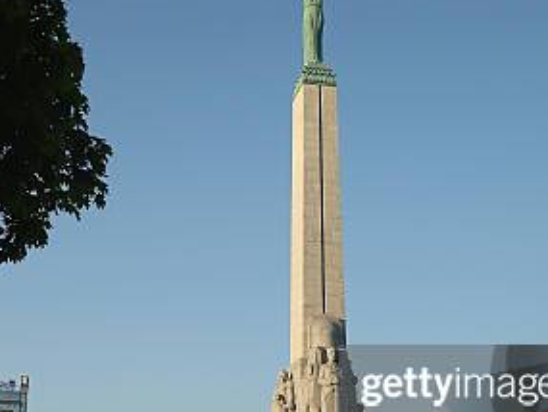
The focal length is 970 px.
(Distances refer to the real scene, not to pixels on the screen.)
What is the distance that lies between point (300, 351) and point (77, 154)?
2735cm

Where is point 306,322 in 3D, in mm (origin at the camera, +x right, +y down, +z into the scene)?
(1279, 4557, 37774)

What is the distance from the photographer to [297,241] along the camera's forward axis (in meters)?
40.1

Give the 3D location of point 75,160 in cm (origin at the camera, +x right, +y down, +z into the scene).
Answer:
(-230, -52, 1124)

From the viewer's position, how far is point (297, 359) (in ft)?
125

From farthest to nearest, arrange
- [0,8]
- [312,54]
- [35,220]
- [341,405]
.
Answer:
[312,54] > [341,405] > [35,220] > [0,8]

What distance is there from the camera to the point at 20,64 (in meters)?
9.92

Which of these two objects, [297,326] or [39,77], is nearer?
[39,77]

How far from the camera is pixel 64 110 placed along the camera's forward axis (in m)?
10.7

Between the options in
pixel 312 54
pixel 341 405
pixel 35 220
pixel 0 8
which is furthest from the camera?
pixel 312 54

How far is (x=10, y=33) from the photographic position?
9.69 m

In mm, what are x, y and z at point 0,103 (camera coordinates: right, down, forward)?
(-2788, -1048, 9874)

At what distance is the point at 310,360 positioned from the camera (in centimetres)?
3684

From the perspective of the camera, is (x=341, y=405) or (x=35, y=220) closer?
(x=35, y=220)

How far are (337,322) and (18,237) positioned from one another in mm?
27651

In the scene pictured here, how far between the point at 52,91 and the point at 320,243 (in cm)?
2974

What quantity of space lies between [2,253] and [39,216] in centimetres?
64

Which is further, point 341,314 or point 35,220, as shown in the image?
point 341,314

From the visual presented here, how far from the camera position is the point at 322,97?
4194cm

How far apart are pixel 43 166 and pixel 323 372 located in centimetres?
2702

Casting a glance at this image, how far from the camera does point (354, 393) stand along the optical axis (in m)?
37.2

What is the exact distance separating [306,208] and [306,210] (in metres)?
0.09

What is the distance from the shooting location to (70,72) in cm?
1010
